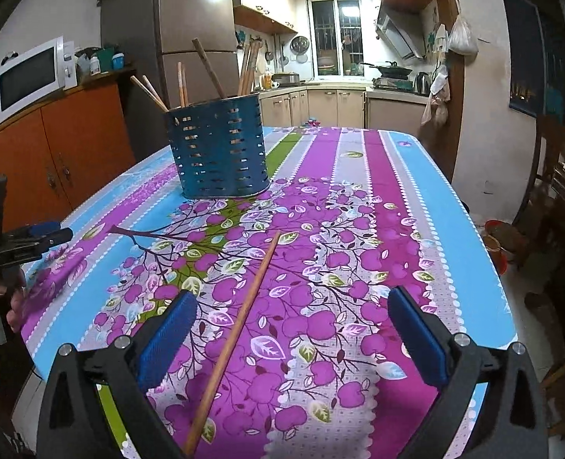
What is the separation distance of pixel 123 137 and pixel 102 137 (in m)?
0.122

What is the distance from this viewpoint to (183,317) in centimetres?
9.9

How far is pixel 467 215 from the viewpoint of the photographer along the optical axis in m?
0.244

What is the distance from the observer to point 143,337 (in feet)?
0.236

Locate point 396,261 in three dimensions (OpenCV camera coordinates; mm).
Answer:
(106, 30, 203)

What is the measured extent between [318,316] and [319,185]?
213 mm

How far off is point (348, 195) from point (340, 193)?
0.012 meters

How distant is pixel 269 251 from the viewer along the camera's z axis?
23.2 cm

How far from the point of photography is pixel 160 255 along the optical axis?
24.6cm

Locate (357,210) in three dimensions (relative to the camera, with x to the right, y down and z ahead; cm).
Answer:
(9.2, -2.3, 27.8)

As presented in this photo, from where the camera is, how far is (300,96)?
2470 millimetres

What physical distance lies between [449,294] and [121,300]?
12.23 inches

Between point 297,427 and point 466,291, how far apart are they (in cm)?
17.7

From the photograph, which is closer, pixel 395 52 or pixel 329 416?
pixel 329 416

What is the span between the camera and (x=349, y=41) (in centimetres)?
251.3

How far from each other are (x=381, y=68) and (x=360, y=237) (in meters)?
2.226

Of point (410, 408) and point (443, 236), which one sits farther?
point (443, 236)

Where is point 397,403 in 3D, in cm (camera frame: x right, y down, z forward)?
(7.0, 10.9, 10.4)

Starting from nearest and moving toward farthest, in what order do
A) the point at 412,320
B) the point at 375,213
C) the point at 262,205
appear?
the point at 412,320 < the point at 375,213 < the point at 262,205

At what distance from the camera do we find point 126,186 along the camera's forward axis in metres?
0.453

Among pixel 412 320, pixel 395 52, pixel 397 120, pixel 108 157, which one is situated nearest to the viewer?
pixel 412 320

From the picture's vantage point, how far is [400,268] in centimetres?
19.6

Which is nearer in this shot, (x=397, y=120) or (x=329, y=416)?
(x=329, y=416)
